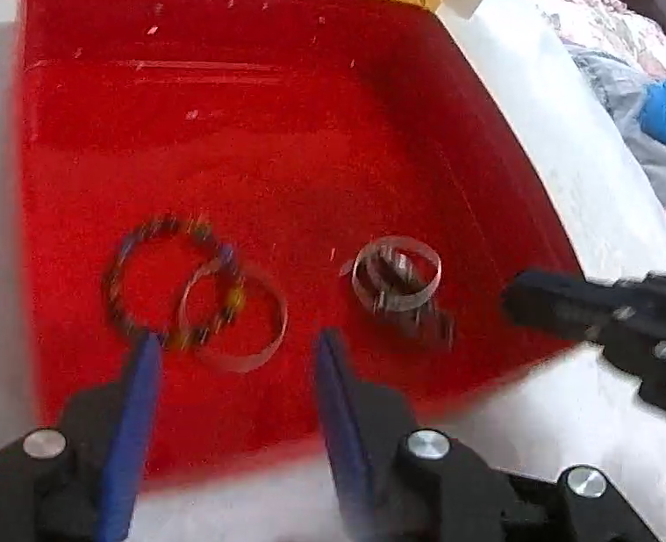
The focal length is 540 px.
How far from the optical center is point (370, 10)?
30.3cm

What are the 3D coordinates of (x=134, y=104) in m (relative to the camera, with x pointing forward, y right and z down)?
(0.264, -0.105, -0.089)

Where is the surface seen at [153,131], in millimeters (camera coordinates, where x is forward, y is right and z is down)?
(262, -92, -72)

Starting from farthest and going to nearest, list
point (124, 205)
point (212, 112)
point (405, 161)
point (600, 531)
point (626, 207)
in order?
point (626, 207), point (405, 161), point (212, 112), point (124, 205), point (600, 531)

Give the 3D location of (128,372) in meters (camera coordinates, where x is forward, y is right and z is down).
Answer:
(0.097, -0.039, 0.020)

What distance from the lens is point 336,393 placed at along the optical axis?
10.2 centimetres

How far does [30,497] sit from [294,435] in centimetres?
16.7

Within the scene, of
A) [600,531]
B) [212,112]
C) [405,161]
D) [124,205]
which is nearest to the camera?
[600,531]

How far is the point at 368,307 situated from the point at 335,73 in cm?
16.9

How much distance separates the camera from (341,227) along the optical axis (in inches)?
11.37

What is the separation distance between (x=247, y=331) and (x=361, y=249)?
84mm

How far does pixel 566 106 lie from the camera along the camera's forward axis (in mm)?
499

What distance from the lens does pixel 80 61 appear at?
255 millimetres

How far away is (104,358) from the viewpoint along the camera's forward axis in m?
0.20

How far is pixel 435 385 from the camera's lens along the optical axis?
270mm

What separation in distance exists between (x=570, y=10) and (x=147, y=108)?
2014 millimetres

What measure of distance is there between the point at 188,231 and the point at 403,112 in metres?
0.18

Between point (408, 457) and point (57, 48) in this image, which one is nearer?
point (408, 457)

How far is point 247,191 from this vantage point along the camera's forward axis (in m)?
0.27

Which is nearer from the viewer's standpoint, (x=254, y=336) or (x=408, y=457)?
(x=408, y=457)

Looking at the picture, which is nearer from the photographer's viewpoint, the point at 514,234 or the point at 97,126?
the point at 97,126

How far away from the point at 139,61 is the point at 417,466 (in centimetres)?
27.4

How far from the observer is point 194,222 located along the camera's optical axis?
0.24 m
